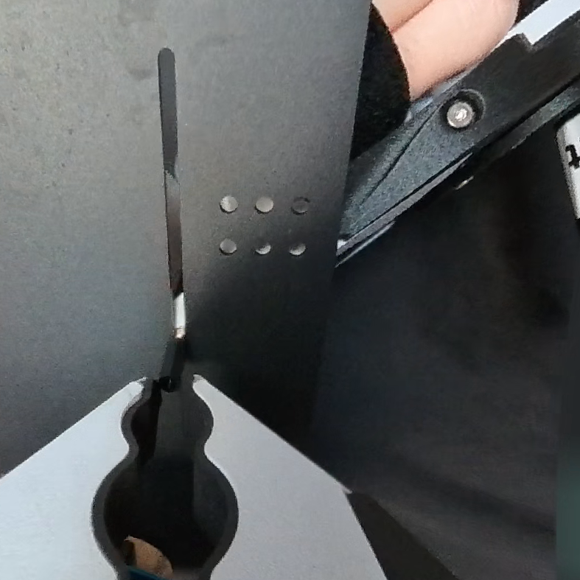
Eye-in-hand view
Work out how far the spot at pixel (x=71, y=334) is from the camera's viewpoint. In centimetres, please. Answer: Depth: 16.0 centimetres.
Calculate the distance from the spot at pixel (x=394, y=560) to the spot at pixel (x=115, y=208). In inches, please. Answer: It comes to 4.0 inches.
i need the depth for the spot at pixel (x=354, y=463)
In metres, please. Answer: Somewhere near 0.343 metres.
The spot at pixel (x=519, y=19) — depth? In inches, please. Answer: Depth: 7.1 inches.
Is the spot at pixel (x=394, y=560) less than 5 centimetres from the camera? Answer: No.
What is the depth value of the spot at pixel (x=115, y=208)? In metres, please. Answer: Looks like 0.145 metres.
